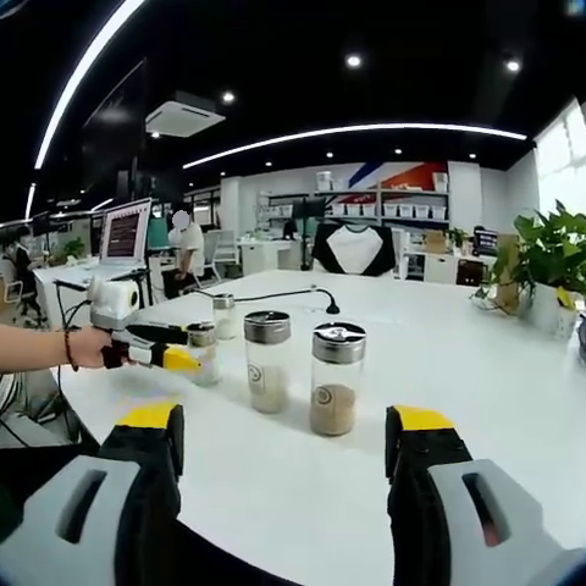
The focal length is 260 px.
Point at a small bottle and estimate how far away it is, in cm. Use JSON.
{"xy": [337, 342], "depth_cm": 22.7}
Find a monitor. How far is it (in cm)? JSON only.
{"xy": [125, 228], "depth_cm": 81.9}
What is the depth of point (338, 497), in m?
0.171
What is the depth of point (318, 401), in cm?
25.1
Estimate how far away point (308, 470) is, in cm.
20.7
